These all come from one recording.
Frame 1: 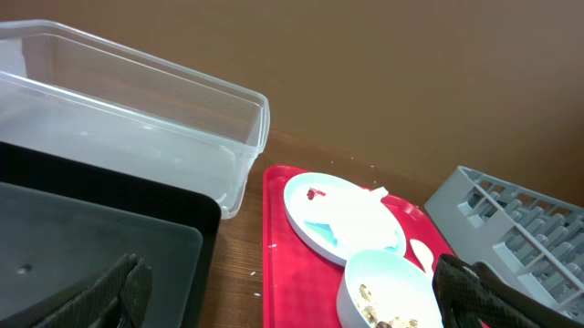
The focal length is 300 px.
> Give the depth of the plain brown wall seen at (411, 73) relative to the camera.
23.1 inches
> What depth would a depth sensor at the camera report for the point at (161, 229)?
12.0 inches
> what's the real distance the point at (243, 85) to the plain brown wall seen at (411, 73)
13.1 inches
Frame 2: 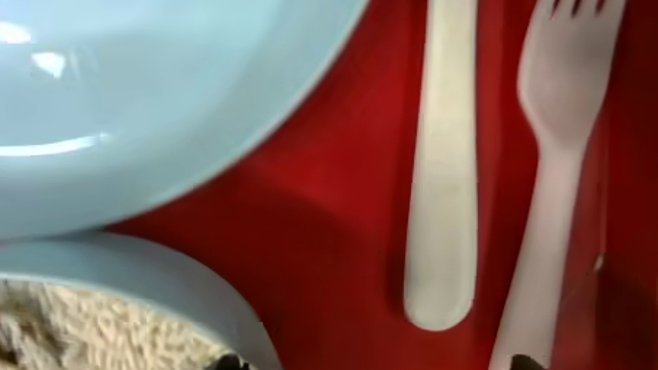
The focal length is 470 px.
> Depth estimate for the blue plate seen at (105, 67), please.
4.6 inches
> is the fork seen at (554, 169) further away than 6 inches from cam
nope
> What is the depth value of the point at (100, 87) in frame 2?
4.7 inches
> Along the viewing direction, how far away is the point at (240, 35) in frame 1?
20.7 inches
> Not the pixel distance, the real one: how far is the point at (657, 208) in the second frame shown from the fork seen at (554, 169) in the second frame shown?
1.3 inches
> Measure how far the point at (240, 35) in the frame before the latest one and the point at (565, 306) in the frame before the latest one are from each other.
23.4 inches
